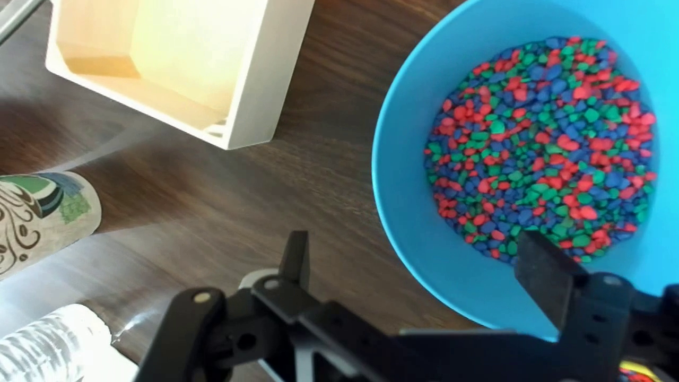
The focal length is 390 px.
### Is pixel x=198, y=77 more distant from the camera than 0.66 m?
No.

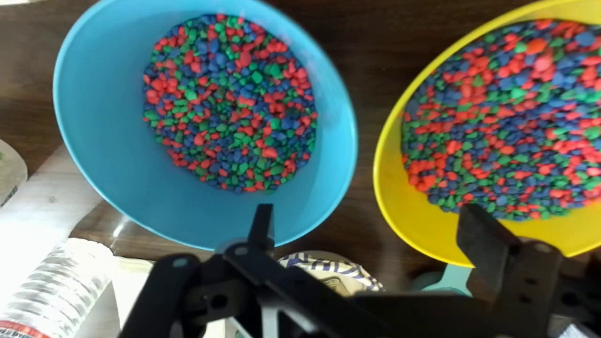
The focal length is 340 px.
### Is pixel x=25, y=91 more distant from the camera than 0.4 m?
No.

